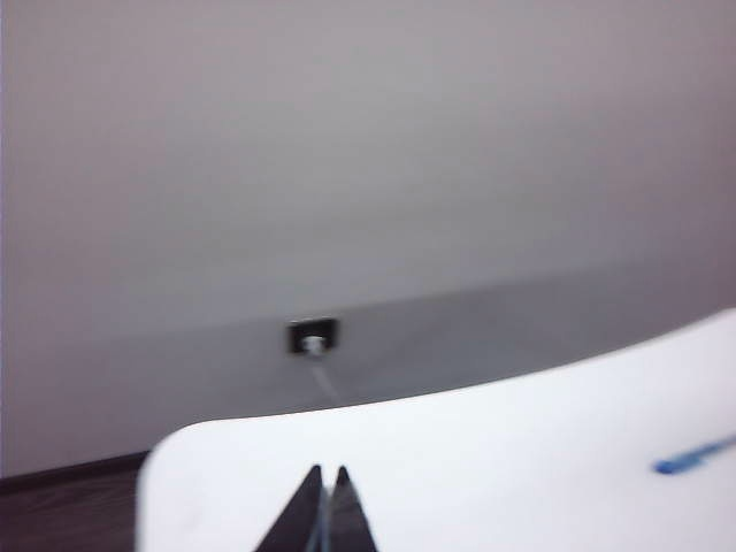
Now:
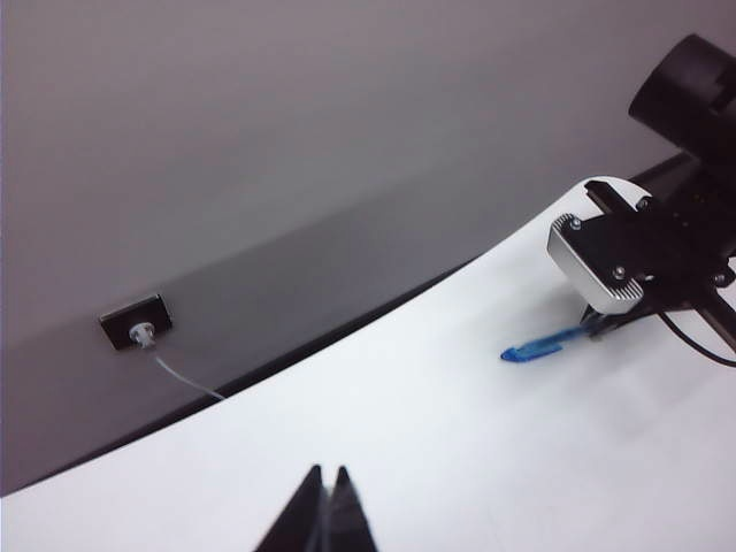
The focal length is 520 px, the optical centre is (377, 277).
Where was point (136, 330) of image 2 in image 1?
[307, 340]
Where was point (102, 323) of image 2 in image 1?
[288, 327]
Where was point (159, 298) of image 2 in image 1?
[337, 320]
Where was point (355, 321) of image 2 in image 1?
hidden
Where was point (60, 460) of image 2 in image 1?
hidden
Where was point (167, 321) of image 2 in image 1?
[332, 342]
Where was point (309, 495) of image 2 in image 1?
on the gripper
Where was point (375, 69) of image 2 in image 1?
[558, 180]
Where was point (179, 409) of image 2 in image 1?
hidden
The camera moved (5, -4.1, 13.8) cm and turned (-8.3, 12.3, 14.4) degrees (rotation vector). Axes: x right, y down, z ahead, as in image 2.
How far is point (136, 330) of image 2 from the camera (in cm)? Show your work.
Match in image 1: (307, 340)
Lens distortion: small
Without the rotation = (307, 340) rotated by (8.3, -12.3, -14.4) degrees = (200, 297)
Parallax in x = 200 − 136 = 64 px
Pixels from centre = 200 − 377 = -177 px
Depth = (focal length × move right − pixels from centre × move ahead) / parallax = (520 × 5 − (-177) × 13.8) / 64 = (2600 − (-2442.6)) / 64 = 5042.6 / 64 = 78.8 cm
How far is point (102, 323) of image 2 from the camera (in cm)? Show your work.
Match in image 1: (288, 327)
Lens distortion: small
Without the rotation = (288, 327) rotated by (8.3, -12.3, -14.4) degrees = (176, 289)
Parallax in x = 176 − 102 = 74 px
Pixels from centre = 176 − 377 = -201 px
Depth = (focal length × move right − pixels from centre × move ahead) / parallax = (520 × 5 − (-201) × 13.8) / 74 = (2600 − (-2773.8)) / 74 = 5373.8 / 74 = 72.6 cm
